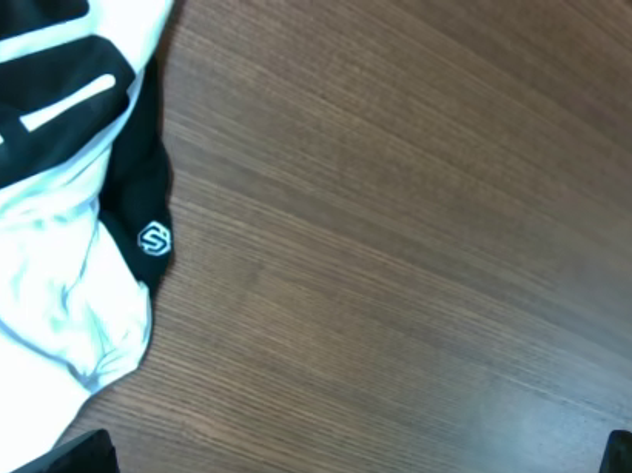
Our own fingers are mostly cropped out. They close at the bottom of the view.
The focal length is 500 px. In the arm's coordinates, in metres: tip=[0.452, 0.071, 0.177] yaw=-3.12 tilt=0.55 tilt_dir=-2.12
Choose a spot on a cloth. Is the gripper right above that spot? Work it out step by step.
Cloth: at (20, 241)
Going straight down, the gripper lands at: (253, 337)
Error right in the picture ≈ -0.103 m
Error up in the picture ≈ 0.047 m
Picture right, in the arm's axes = (cos(yaw), sin(yaw)) = (cos(-3.12), sin(-3.12)) = (-1.000, -0.022)
Picture up, in the arm's axes = (-sin(yaw), cos(yaw)) = (0.022, -1.000)
Move = error right × picture right + error up × picture up = -0.103 × (-1.000, -0.022) + 0.047 × (0.022, -1.000) = (0.104, -0.045) m
New position = tip + move = (0.452, 0.071) + (0.104, -0.045) = (0.556, 0.026) m
Distance to move = √(0.104² + (-0.045)²) = 0.113 m
Lined up (within 0.02 m)? 0.113 ≥ 0.02, so no
